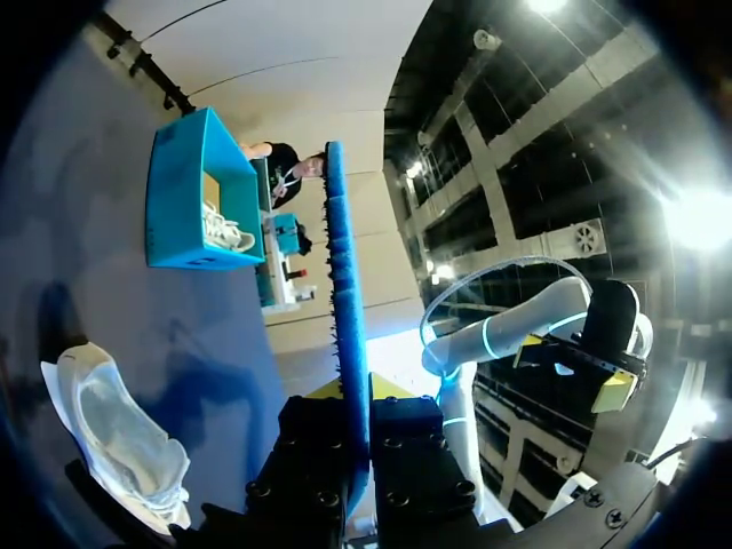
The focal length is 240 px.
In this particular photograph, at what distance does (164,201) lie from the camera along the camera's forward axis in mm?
305

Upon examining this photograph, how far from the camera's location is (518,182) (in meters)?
3.336

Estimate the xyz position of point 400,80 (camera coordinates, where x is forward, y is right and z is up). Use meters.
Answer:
(3.548, 0.741, 3.973)

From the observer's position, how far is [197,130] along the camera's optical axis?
30.6 centimetres

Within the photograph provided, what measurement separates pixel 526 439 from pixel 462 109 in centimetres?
743.1

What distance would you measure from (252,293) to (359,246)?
5.716 feet

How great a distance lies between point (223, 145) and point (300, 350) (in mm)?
1975

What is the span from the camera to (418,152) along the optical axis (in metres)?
5.432

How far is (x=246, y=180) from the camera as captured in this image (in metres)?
0.654

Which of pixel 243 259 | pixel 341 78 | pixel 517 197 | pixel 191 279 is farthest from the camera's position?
pixel 517 197

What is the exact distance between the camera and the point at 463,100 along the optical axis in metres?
3.518

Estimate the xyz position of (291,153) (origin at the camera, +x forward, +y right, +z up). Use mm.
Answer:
(1617, -555, 972)

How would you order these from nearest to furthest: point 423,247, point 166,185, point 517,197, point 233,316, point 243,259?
point 166,185 → point 243,259 → point 233,316 → point 517,197 → point 423,247

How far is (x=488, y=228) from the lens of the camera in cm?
426.6

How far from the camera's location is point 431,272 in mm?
6186

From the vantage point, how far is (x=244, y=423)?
532 mm

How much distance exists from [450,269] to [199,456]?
19.119ft

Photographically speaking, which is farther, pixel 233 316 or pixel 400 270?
pixel 400 270

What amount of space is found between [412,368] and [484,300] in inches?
154.58

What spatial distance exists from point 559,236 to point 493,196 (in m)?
1.478

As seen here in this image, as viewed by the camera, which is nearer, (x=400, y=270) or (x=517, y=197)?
(x=400, y=270)

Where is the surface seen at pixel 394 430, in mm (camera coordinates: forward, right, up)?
(75, 11, -54)

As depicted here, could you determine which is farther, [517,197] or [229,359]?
[517,197]
